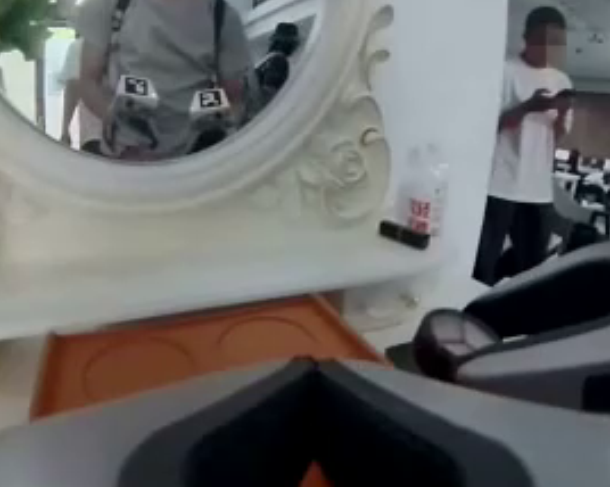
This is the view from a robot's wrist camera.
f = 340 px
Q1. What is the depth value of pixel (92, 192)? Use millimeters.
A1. 316 millimeters

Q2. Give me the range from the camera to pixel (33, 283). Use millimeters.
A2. 286 millimeters

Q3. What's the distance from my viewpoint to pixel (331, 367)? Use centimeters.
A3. 10.5 centimeters

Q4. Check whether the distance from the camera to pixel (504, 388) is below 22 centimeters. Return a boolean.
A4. true

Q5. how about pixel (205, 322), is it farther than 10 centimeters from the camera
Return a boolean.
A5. true

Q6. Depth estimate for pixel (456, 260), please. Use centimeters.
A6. 72.3 centimeters

